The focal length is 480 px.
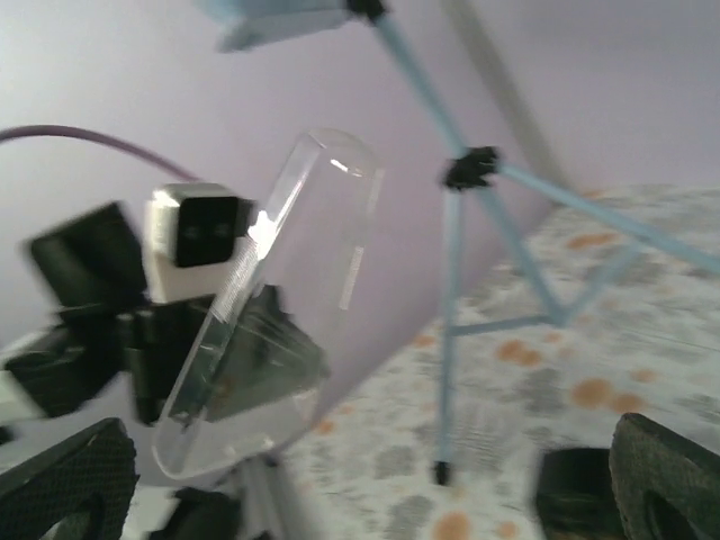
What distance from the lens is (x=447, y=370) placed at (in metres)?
0.495

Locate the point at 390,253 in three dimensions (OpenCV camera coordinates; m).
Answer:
(0.053, -0.028, 0.831)

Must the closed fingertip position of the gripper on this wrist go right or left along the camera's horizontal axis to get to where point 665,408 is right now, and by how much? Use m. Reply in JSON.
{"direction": "right", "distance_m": 0.269}

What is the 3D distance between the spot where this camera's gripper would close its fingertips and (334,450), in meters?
0.622

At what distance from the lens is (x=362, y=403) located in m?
0.737

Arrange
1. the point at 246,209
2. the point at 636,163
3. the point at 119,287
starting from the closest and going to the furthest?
the point at 246,209
the point at 119,287
the point at 636,163

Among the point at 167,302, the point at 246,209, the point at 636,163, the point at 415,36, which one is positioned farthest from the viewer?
the point at 415,36

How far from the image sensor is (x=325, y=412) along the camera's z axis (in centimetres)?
81.1

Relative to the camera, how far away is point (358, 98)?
31.02 inches

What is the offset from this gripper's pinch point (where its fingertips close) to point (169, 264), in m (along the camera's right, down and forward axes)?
(-0.108, -0.038, 0.171)

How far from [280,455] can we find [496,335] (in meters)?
0.382

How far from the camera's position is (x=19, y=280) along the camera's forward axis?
2.213ft

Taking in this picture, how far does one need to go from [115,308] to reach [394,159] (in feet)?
1.918

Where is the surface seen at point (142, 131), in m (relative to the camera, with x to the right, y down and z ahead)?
(-0.314, -0.200, 0.698)

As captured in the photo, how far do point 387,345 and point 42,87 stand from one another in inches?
25.17

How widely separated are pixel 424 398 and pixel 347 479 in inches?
5.69

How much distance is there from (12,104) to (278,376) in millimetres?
652

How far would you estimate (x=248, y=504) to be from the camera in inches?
27.00

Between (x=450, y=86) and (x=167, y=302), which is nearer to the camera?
(x=167, y=302)

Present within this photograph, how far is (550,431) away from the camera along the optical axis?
0.477 metres

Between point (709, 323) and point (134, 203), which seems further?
point (134, 203)

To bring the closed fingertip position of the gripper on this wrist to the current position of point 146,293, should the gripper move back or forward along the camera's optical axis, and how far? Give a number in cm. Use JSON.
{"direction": "forward", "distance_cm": 22.7}

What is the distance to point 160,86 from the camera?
27.45 inches

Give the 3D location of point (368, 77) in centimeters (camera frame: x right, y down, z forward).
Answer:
(1.4, -31.5, 79.0)

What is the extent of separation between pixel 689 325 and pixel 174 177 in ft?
2.233

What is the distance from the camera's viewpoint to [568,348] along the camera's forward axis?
56.3 centimetres

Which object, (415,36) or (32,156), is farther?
(415,36)
